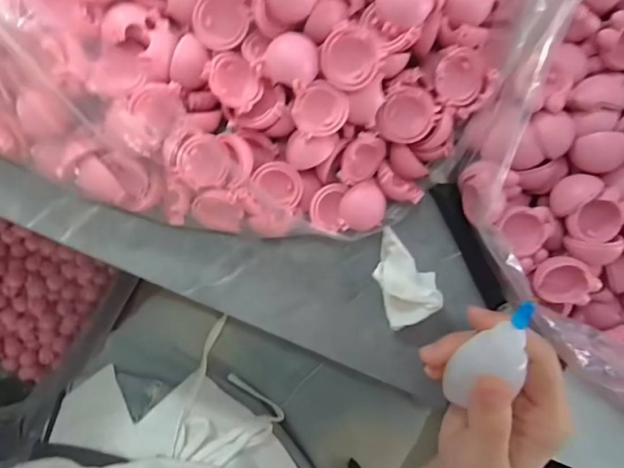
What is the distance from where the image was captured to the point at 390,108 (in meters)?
0.251

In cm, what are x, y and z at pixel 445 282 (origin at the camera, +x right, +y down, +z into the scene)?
(8.8, 3.2, 29.3)

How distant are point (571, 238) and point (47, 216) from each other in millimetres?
311

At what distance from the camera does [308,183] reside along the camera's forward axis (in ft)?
0.872

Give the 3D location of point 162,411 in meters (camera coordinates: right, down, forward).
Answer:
(-0.131, 0.156, 0.392)

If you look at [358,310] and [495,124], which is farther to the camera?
[358,310]

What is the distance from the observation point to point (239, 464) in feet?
1.258

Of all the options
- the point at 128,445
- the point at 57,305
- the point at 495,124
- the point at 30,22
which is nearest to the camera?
the point at 30,22

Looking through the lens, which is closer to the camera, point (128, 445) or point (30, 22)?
point (30, 22)

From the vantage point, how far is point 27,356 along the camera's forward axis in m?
0.836

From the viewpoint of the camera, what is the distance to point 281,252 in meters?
0.285

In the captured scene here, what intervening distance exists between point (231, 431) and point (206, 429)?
0.022m

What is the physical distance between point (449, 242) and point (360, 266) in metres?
0.060

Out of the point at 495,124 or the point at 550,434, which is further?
the point at 495,124

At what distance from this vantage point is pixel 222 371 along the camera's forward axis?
44.1cm

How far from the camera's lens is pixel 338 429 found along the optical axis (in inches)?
17.39

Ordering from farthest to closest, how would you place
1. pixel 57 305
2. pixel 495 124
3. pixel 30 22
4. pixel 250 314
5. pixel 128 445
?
1. pixel 57 305
2. pixel 128 445
3. pixel 250 314
4. pixel 495 124
5. pixel 30 22

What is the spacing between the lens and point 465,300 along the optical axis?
29.7 cm

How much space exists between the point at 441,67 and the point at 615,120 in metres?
0.101

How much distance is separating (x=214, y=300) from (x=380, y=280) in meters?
0.105

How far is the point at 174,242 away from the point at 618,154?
260 mm

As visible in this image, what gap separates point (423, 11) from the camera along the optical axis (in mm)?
224

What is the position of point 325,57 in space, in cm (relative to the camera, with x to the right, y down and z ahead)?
(0.7, -9.2, 23.2)
